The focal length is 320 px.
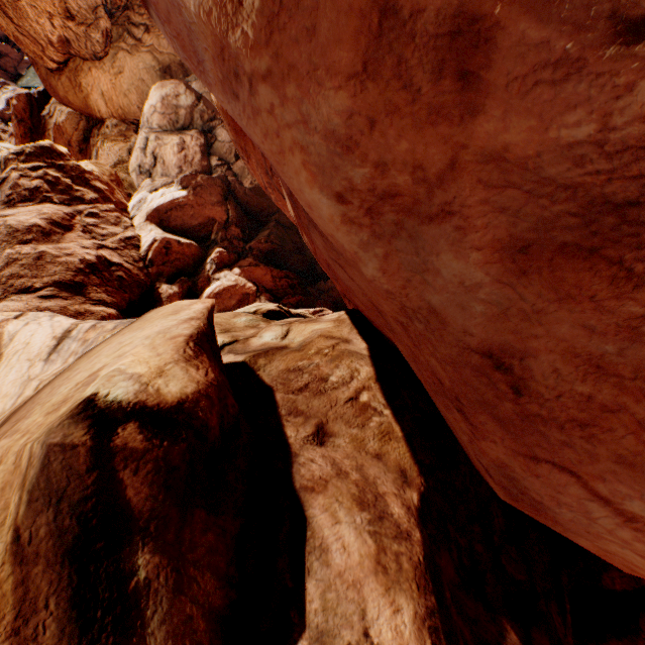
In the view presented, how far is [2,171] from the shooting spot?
1963cm

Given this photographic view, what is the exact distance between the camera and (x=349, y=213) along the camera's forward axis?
356cm

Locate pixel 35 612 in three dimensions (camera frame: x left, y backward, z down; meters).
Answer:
(2.43, -2.73, 2.45)

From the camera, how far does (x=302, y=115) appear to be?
2.90 metres

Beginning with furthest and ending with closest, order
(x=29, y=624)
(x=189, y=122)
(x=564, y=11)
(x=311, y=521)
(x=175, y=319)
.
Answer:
(x=189, y=122)
(x=175, y=319)
(x=311, y=521)
(x=29, y=624)
(x=564, y=11)

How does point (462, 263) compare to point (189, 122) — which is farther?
point (189, 122)

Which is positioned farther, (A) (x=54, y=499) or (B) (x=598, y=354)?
(A) (x=54, y=499)

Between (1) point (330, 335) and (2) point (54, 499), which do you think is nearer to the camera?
(2) point (54, 499)

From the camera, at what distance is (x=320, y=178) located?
3331 millimetres

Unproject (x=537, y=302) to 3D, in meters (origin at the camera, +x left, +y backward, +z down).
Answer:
(-1.90, -2.86, -0.18)

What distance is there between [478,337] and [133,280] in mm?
20299

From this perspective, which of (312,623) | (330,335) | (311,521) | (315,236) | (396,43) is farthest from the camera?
(330,335)

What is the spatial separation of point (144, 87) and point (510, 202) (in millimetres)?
41777

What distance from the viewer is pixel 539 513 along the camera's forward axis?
12.8 ft

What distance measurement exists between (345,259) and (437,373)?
223 centimetres

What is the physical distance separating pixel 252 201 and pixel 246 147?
13.3m

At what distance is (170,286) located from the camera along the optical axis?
19.8 m

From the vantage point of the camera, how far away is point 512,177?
2425mm

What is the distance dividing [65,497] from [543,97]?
487 cm

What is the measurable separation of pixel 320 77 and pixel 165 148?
3246 cm

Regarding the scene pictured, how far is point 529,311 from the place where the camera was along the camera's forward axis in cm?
293

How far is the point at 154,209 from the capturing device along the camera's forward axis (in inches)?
815

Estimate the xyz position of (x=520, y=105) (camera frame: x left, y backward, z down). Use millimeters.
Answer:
(-1200, -1960, -1317)
